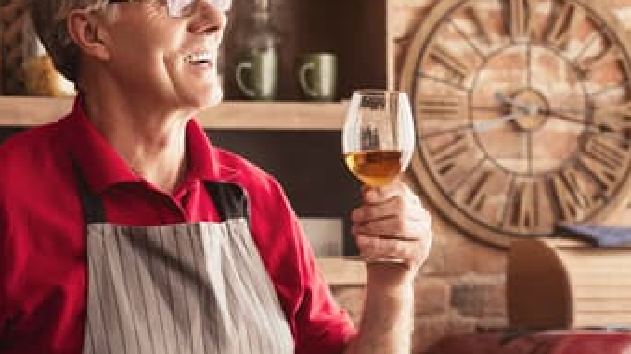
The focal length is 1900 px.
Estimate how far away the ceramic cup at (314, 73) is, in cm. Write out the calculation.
Endpoints: (317, 52), (317, 101)
Actual span ≈ 11.6 cm
Span in the image = 101 - 52 = 49 px
Depth = focal length * actual span / span in the image = 1900 * 11.6 / 49 = 449.8 cm
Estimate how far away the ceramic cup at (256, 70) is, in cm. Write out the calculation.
Endpoints: (256, 48), (256, 100)
Actual span ≈ 12.2 cm
Span in the image = 100 - 48 = 52 px
Depth = focal length * actual span / span in the image = 1900 * 12.2 / 52 = 445.8 cm
